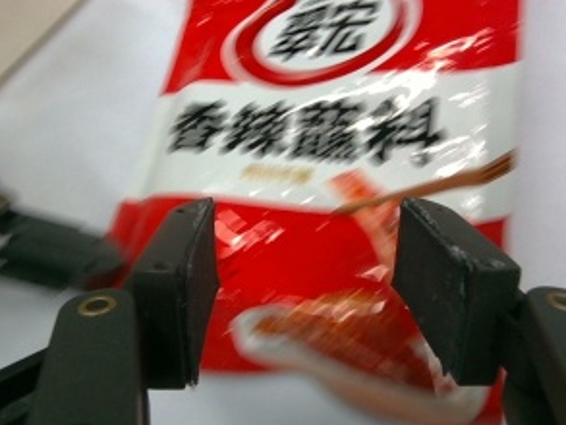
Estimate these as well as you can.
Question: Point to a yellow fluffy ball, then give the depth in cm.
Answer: yellow fluffy ball not visible

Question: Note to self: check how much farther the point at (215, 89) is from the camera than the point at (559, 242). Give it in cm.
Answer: 5.0 cm

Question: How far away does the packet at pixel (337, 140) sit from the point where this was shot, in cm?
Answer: 17.0 cm

